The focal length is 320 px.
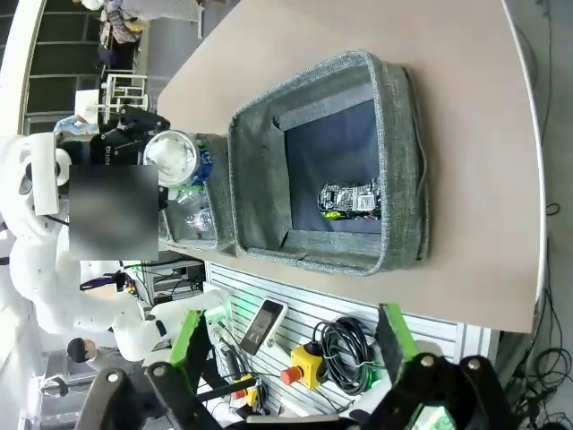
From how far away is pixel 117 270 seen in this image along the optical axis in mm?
2247

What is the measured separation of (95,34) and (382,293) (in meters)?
6.52

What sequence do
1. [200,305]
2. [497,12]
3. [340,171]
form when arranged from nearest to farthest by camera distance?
[497,12] → [340,171] → [200,305]

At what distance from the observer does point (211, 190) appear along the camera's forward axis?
0.56 m

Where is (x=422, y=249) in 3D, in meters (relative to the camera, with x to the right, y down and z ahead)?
(0.143, 0.030, 0.321)

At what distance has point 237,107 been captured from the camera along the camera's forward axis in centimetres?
63.8

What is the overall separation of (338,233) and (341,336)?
0.933ft

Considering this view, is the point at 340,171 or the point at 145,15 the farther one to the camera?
the point at 145,15

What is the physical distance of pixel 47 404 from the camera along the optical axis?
11.006 feet

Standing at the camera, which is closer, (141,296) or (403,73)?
(403,73)

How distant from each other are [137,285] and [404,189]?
8.519ft

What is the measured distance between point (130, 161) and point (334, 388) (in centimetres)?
62.1

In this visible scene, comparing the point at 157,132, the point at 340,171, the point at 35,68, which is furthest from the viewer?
the point at 35,68

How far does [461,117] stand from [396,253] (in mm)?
154

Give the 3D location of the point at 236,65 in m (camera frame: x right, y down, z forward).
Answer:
(-0.107, -0.331, 0.627)

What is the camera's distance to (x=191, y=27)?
3060 millimetres

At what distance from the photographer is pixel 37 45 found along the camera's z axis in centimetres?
393.1

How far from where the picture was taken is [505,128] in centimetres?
24.5

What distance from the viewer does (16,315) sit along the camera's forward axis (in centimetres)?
349.0

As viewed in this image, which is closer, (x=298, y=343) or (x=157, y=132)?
(x=157, y=132)

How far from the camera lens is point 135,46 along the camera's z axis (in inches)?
173.79

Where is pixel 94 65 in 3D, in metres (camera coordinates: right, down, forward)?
(-3.518, -2.839, 4.672)

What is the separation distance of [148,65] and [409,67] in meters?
5.51
